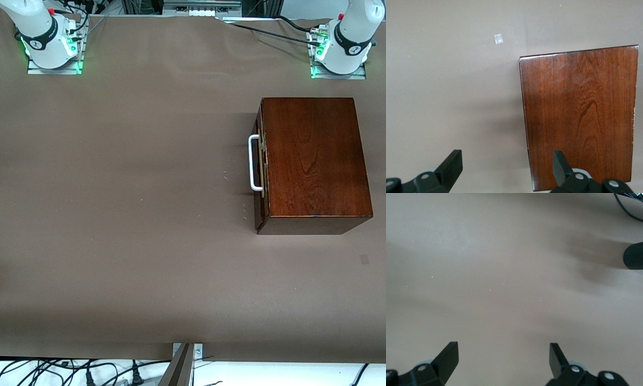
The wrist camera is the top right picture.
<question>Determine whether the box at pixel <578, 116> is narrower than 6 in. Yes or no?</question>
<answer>no</answer>
